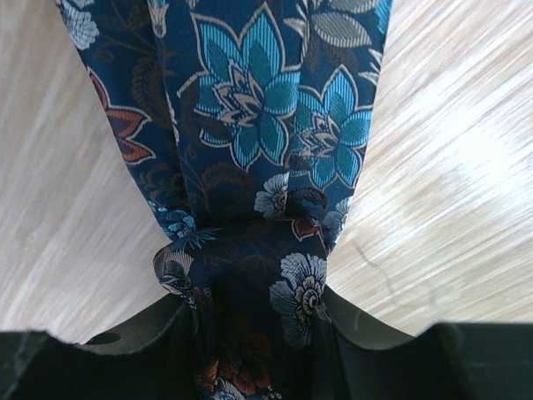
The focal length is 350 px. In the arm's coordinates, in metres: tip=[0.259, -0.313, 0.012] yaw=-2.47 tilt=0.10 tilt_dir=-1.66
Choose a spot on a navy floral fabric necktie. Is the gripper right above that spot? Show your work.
Navy floral fabric necktie: pixel (238, 102)
Going straight down, the gripper lands at: (253, 256)
Error right in the picture ≈ -0.004 m
Error up in the picture ≈ 0.077 m
Picture right, in the arm's axes = (cos(yaw), sin(yaw)) = (cos(-2.47), sin(-2.47)) = (-0.783, -0.622)
Picture up, in the arm's axes = (-sin(yaw), cos(yaw)) = (0.622, -0.783)
Move = error right × picture right + error up × picture up = -0.004 × (-0.783, -0.622) + 0.077 × (0.622, -0.783) = (0.051, -0.058) m
Goal = tip + move = (0.259, -0.313) + (0.051, -0.058) = (0.310, -0.371) m
Distance to move = √(0.051² + (-0.058)²) = 0.077 m
Lined up (within 0.02 m)? 0.077 ≥ 0.02, so no
